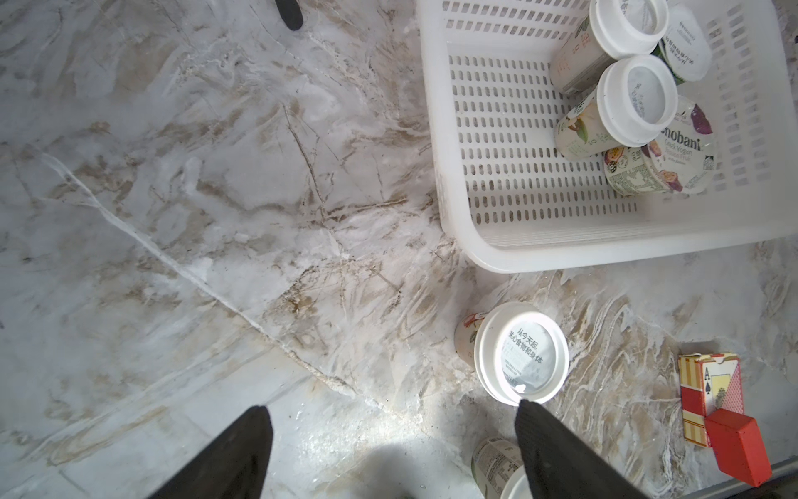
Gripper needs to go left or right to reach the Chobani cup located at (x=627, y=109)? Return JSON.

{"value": "right"}

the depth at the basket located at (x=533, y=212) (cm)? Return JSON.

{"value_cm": 29.8}

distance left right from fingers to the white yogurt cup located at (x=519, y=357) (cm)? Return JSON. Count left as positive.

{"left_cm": -9.2}

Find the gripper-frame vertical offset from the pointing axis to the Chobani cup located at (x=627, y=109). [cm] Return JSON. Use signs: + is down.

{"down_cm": -8.6}

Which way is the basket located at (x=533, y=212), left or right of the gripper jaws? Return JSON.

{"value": "right"}

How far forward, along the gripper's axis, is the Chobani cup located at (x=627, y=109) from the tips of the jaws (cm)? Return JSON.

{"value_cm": 19.3}

